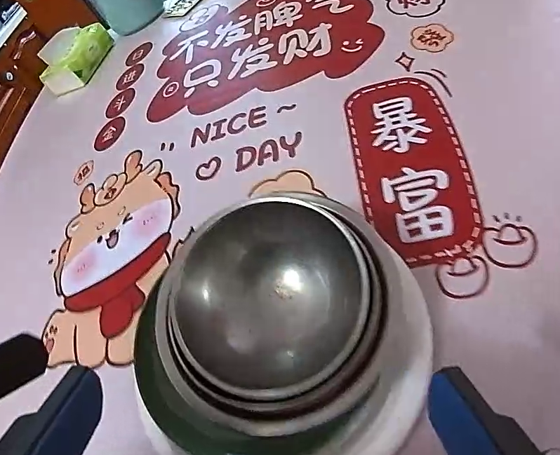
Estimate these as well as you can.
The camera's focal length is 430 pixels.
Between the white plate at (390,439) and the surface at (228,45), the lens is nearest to the white plate at (390,439).
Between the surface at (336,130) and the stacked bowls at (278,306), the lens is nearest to the stacked bowls at (278,306).
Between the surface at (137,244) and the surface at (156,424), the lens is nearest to the surface at (156,424).
